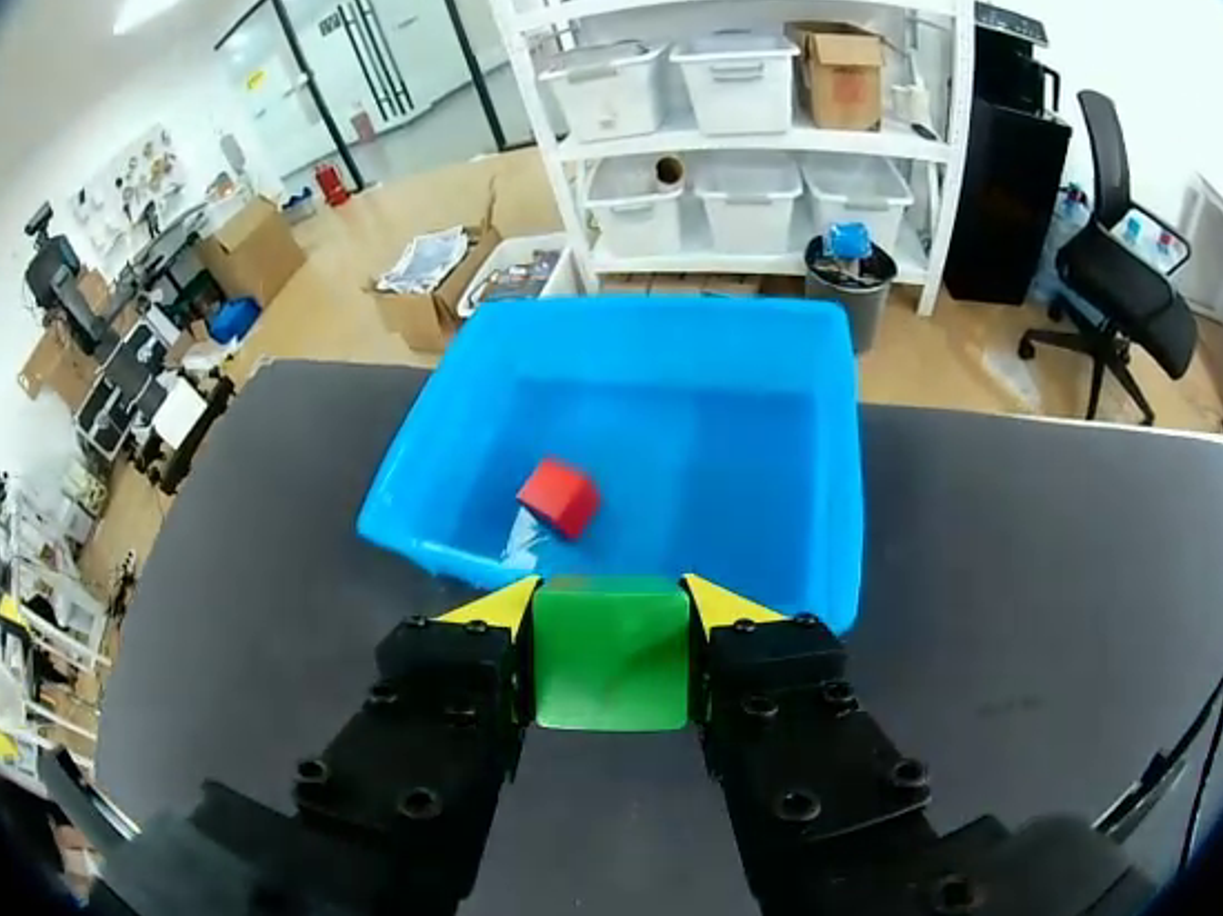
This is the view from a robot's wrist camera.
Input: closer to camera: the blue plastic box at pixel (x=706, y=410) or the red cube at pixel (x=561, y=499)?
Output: The red cube is closer to the camera.
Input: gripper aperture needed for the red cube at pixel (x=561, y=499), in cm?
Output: Close to 3.8 centimeters.
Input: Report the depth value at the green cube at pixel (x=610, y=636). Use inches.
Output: It's 3.5 inches away.
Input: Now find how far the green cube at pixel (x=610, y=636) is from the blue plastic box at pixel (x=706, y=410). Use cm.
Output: I'd say 20.7 centimeters.
